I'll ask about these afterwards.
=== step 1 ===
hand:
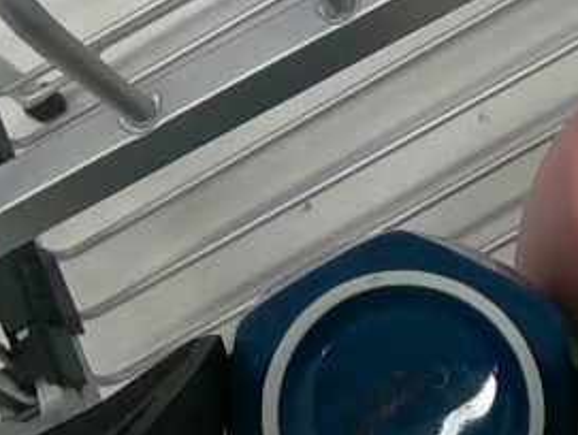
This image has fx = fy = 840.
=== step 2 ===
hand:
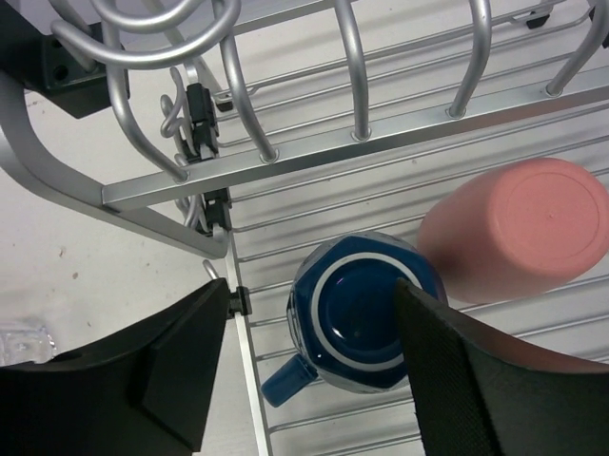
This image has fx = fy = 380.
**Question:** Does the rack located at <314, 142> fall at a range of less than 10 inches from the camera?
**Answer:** Yes

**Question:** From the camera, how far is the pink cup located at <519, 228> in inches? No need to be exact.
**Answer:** 6

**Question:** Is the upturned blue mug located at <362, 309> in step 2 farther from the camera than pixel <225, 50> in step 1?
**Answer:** Yes

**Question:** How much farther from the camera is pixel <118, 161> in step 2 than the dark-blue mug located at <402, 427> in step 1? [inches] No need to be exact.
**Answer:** 9

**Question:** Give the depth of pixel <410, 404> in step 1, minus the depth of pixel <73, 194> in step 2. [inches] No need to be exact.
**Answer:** 1

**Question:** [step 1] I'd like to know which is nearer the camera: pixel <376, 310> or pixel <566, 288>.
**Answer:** pixel <376, 310>

